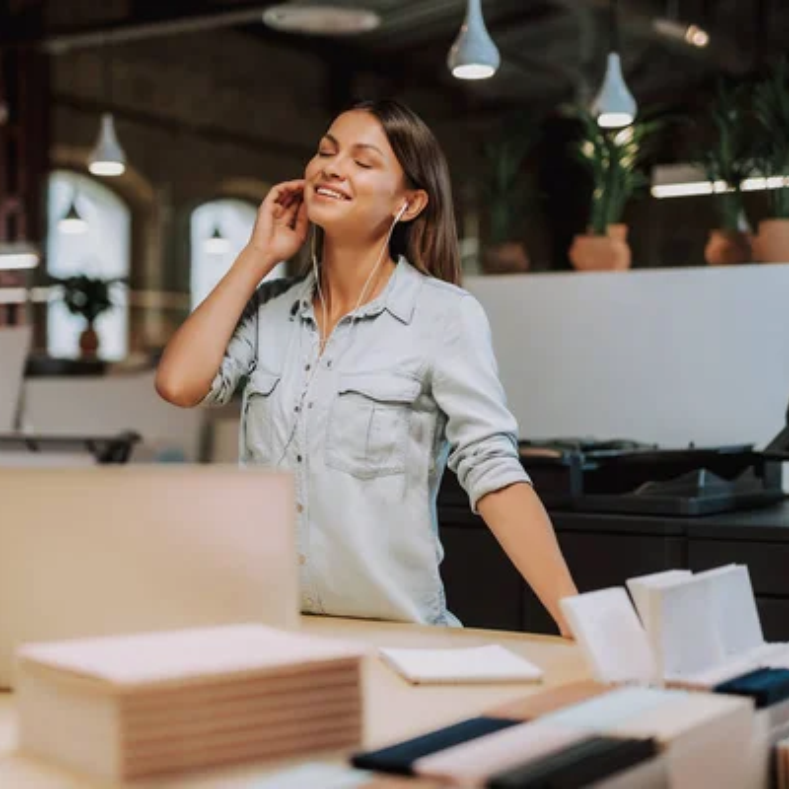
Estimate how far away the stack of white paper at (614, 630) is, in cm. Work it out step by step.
Endpoints: (603, 589), (647, 686)
Actual size ≈ 10.1 cm
Apparent size = √((647 − 603)² + (686 − 589)²) = 107 px
Focal length ≈ 1400 px
Distance from the camera = focal length × actual size ÷ apparent size = 1400 × 10.1 ÷ 107 = 132.1 cm
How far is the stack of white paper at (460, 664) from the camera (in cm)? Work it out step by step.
Endpoints: (390, 666), (532, 663)
Actual size ≈ 15.1 cm
Apparent size = √((532 − 390)² + (666 − 663)²) = 142 px
Distance from the camera = focal length × actual size ÷ apparent size = 1400 × 15.1 ÷ 142 = 148.9 cm
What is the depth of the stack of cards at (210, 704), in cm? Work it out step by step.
Endpoints: (17, 719), (364, 684)
Actual size ≈ 27.0 cm
Apparent size = √((364 − 17)² + (719 − 684)²) = 349 px
Distance from the camera = focal length × actual size ÷ apparent size = 1400 × 27.0 ÷ 349 = 108.3 cm
